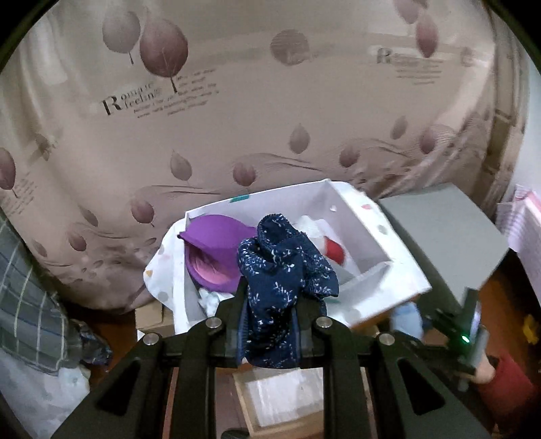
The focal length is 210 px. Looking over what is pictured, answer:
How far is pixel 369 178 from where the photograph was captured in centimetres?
60.7

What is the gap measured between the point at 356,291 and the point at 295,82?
0.42m

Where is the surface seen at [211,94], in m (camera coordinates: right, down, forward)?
(-0.115, -0.270, 0.343)

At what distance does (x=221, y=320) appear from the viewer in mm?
82

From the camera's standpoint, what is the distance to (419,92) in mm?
362

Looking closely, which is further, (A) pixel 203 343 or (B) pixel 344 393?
(A) pixel 203 343

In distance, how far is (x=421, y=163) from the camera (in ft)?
1.68

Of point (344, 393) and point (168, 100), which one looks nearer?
point (344, 393)

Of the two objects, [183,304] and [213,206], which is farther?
[213,206]

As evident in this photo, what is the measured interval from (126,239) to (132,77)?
429 millimetres

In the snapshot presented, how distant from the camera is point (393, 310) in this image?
31.5 cm

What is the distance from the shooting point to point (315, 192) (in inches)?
16.95

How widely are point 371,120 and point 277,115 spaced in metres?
0.25

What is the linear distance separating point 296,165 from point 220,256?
0.35m

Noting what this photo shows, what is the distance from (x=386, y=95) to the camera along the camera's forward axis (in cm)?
38.2

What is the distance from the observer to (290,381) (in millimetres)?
417

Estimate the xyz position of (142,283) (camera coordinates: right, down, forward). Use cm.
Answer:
(-44.7, 19.3, 62.1)

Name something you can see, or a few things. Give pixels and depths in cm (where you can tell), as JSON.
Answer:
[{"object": "white shoe box", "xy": [372, 230]}, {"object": "purple bra", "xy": [213, 243], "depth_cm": 29.0}, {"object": "leaf-print curtain", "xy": [237, 118], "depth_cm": 40.2}]
